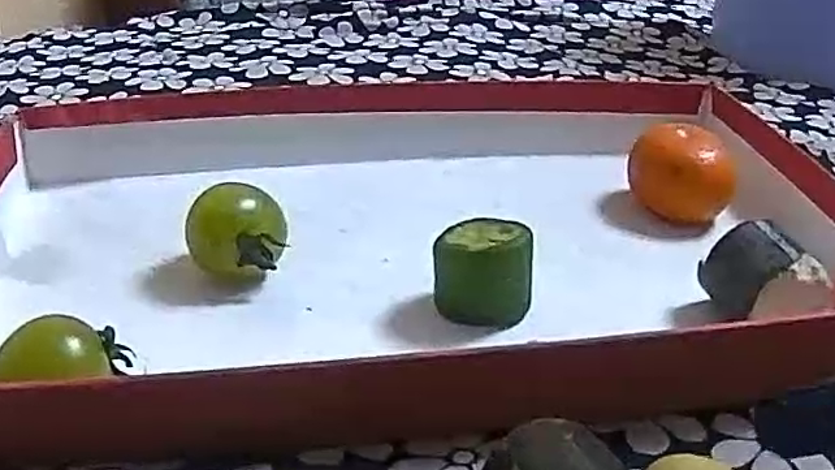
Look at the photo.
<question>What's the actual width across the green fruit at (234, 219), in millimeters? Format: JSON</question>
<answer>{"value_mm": 34}</answer>
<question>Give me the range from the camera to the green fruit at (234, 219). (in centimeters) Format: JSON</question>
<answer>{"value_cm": 32}</answer>
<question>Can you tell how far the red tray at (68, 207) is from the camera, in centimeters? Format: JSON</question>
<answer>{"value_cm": 38}</answer>
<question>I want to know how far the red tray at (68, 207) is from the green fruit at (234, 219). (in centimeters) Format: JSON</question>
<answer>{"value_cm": 10}</answer>
